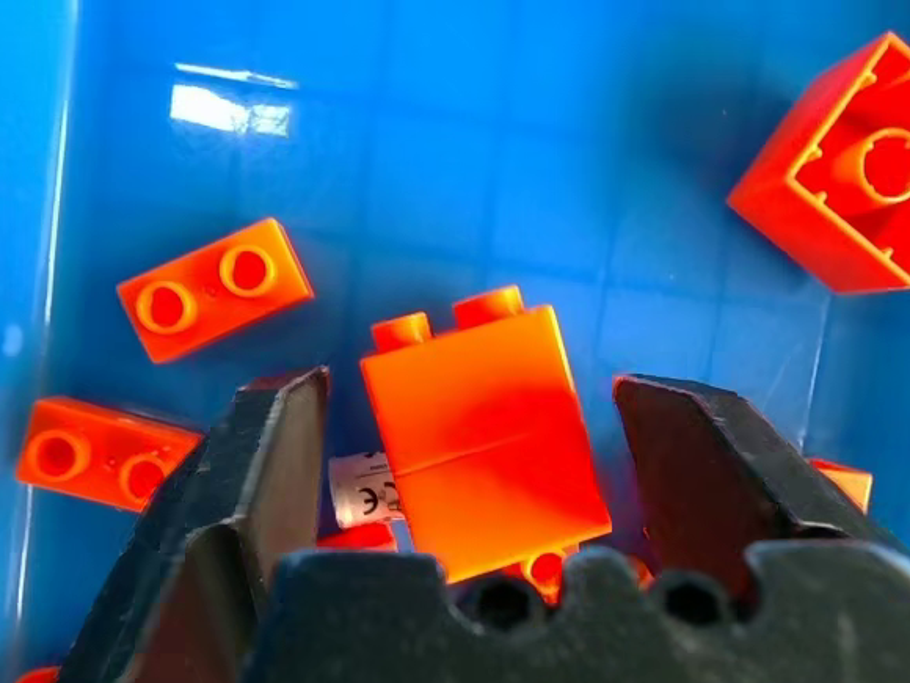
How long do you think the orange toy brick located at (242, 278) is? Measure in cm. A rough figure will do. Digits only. 3
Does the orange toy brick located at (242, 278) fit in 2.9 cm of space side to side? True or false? true
